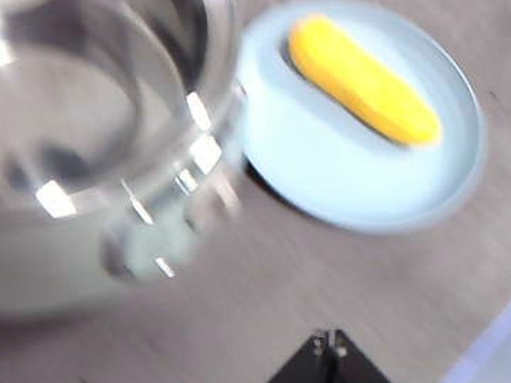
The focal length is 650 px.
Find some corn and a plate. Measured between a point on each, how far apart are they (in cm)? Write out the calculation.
Corn: pixel (326, 55), depth ≈ 49.1 cm
Plate: pixel (333, 166), depth ≈ 47.9 cm
Gap in the image plane ≈ 8.6 cm
Depth gap = 49.1 − 47.9 = 1.2 cm
Straight-line distance = √(gap in the image plane² + depth gap²) = √(8.6² + 1.2²) = 8.7 cm
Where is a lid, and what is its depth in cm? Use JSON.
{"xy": [50, 30], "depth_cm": 42.0}
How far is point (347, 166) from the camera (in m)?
0.482
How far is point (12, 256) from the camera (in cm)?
30.0
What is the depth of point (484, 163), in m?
0.518
